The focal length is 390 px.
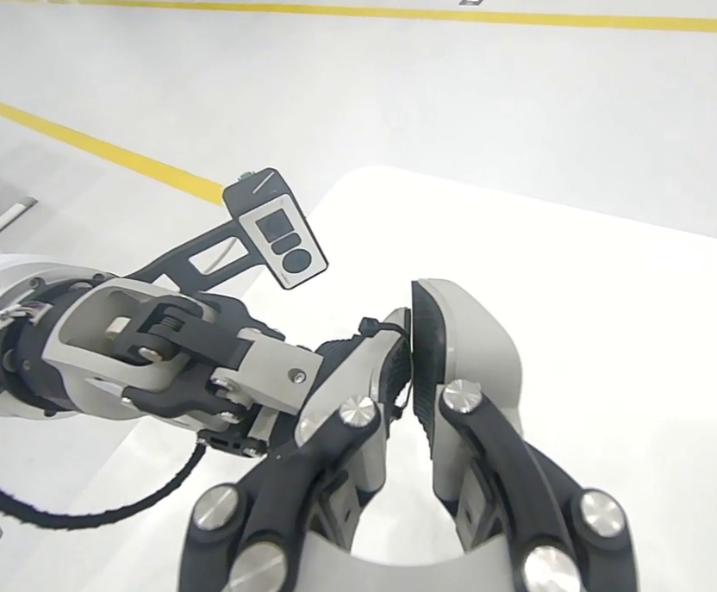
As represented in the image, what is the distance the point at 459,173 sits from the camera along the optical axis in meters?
1.41

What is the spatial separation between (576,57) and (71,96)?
10.207 ft

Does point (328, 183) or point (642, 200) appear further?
point (328, 183)

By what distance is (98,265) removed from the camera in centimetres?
178.6

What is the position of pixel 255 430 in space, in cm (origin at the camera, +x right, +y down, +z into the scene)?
(-3.8, 5.1, 15.1)

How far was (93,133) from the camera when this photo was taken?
248.0 cm

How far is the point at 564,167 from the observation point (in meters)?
1.26

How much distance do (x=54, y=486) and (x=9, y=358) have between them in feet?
4.59

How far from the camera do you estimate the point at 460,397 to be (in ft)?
0.28

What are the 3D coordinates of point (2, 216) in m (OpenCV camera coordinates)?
(-1.735, -0.389, 2.182)

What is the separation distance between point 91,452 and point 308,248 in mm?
1390

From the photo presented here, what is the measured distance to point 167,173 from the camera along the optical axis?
2.03 meters

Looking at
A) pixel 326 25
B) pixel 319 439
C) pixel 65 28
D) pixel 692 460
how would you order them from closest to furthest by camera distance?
pixel 319 439 → pixel 692 460 → pixel 326 25 → pixel 65 28

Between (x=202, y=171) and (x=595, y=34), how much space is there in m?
1.89

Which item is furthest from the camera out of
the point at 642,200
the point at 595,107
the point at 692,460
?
the point at 595,107

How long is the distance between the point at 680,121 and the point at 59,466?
2292 mm

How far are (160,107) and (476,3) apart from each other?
73.81 inches

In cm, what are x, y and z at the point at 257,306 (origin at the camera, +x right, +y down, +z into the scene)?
(-10.8, 1.2, 44.9)

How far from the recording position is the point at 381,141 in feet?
5.45

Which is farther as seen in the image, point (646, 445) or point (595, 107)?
point (595, 107)

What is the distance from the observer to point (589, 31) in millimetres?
1604

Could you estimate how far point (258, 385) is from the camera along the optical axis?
0.416 ft

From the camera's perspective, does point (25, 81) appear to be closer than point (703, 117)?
No
